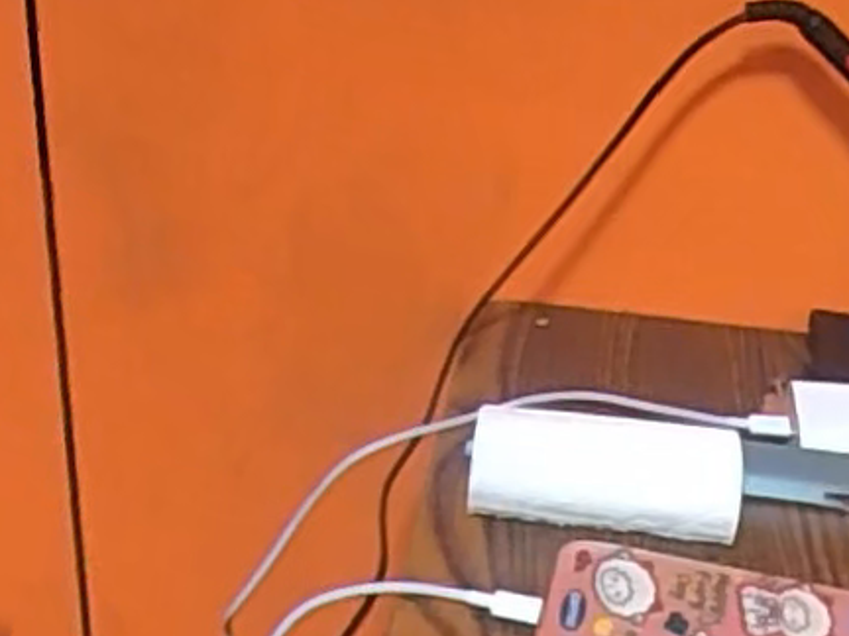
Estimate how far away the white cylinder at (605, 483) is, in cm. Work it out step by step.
Endpoints: (469, 457), (743, 489)
Real size ≈ 11.1 cm
Size in pixels = sqrt((743 - 469)^2 + (489 - 457)^2) = 276 px
Focal length ≈ 1230 px
Distance from the camera = focal length * real size / size in pixels = 1230 * 11.1 / 276 = 49.5 cm
